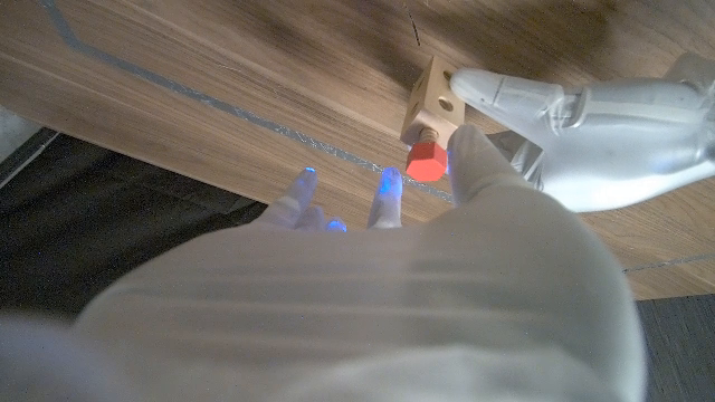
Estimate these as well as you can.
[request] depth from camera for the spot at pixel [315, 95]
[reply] 12.1 in.
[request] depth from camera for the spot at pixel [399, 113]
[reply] 12.1 in.
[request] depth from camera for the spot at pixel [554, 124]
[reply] 6.0 in.
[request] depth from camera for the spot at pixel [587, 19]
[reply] 8.0 in.
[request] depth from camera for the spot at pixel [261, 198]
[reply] 21.8 in.
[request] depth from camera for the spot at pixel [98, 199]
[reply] 18.9 in.
